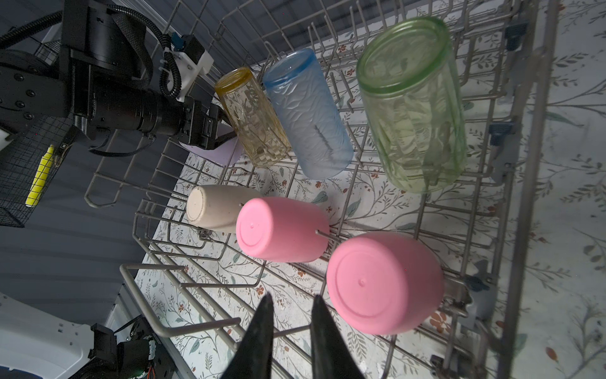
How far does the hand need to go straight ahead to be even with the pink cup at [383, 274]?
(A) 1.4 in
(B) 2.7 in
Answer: A
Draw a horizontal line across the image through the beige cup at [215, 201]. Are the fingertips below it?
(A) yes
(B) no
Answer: A
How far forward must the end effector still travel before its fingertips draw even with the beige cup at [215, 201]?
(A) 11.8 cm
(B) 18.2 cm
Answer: B
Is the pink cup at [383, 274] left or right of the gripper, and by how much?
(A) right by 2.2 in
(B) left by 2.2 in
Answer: A
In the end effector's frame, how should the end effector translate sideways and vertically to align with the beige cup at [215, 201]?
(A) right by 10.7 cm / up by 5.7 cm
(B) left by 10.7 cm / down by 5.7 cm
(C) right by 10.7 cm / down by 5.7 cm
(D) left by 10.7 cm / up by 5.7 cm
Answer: B
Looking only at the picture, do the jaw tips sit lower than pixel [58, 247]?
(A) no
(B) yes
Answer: B
